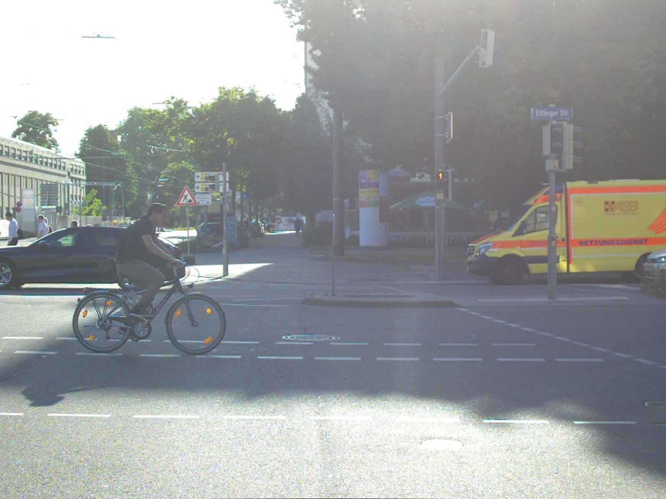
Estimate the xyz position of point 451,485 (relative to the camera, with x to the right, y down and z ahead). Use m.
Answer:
(0.74, 1.46, 8.90)

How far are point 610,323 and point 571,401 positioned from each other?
8460 millimetres

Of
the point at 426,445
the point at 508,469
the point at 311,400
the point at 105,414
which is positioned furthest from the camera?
the point at 311,400

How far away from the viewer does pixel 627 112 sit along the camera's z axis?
4268 centimetres

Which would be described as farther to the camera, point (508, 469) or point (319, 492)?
point (508, 469)

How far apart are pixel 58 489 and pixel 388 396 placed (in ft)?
17.0

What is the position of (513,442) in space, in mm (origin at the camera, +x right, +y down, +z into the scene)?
(1331, 1418, 10539)

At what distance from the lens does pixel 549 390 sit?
1382 centimetres

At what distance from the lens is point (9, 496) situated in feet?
26.7

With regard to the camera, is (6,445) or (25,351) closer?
(6,445)

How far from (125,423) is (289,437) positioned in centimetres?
142

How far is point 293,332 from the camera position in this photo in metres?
19.8

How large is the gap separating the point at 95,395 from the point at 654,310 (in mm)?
12835

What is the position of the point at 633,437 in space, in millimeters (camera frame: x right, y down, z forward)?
(2286, 1418, 10867)

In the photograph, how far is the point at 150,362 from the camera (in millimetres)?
15742

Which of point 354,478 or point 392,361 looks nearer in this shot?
point 354,478

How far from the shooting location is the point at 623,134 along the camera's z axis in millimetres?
44376

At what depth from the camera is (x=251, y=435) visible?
10.7m

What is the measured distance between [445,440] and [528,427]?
114 cm

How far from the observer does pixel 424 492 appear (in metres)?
8.53

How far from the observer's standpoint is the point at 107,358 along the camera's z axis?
1605 centimetres

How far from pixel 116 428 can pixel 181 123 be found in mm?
68569

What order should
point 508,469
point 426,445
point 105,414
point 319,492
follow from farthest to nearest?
point 105,414 → point 426,445 → point 508,469 → point 319,492
